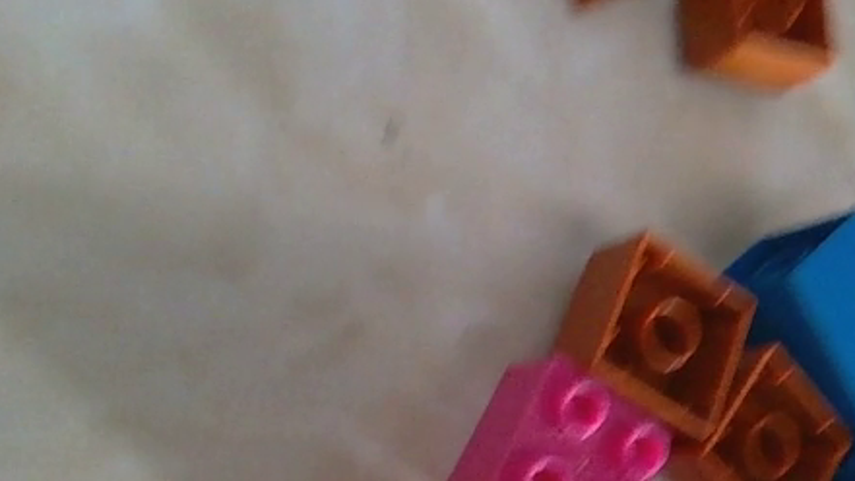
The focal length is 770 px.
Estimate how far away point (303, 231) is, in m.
0.15
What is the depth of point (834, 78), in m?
0.22
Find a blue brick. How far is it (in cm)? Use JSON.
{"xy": [838, 303], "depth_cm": 16.6}
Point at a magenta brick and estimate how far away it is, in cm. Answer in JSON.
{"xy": [561, 454], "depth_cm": 14.3}
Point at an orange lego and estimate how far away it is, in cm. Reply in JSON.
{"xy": [751, 12], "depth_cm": 18.0}
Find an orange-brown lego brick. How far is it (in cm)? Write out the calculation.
Pixel: (656, 326)
Opposite edges: (578, 282), (733, 374)
Size in the image = sqrt((733 - 578)^2 + (374 - 282)^2) = 180 px
Actual size ≈ 3.7 cm
Depth = focal length * actual size / size in the image = 770 * 3.7 / 180 = 15.8 cm
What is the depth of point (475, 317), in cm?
16.1
